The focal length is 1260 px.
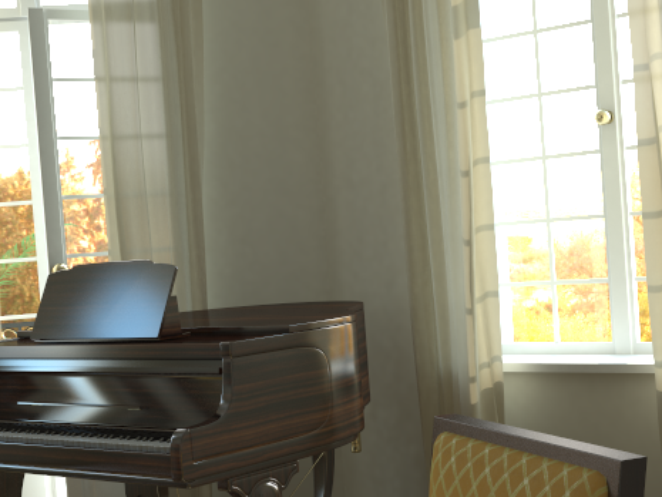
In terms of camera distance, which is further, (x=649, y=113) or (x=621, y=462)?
(x=649, y=113)

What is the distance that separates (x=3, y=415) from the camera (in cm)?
479

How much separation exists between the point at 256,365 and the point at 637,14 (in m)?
2.14

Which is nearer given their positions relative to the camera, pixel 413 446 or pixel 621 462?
pixel 621 462

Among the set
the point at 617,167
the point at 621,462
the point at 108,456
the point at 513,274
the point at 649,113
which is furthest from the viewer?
the point at 513,274

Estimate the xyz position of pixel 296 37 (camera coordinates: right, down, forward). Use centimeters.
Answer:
(-17, -104, 628)

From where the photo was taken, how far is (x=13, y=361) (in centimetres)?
483

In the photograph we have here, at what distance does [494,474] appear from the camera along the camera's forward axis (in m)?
2.18

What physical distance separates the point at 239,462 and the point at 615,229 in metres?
2.35

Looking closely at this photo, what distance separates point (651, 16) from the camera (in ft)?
16.5

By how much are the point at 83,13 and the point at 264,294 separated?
1652mm

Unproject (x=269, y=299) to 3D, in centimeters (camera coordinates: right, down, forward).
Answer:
(-30, 26, 627)

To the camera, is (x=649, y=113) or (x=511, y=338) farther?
(x=511, y=338)

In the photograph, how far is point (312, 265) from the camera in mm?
6288

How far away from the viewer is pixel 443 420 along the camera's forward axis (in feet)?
8.07

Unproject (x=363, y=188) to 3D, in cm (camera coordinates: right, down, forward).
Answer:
(16, -29, 612)

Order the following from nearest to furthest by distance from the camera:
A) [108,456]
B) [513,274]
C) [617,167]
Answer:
[108,456], [617,167], [513,274]

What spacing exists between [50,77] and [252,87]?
99 cm

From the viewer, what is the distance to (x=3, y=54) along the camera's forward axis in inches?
255

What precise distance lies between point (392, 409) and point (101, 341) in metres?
1.96

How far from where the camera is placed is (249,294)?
20.5 feet

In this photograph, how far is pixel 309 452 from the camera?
431 centimetres

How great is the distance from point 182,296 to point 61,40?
4.62 ft
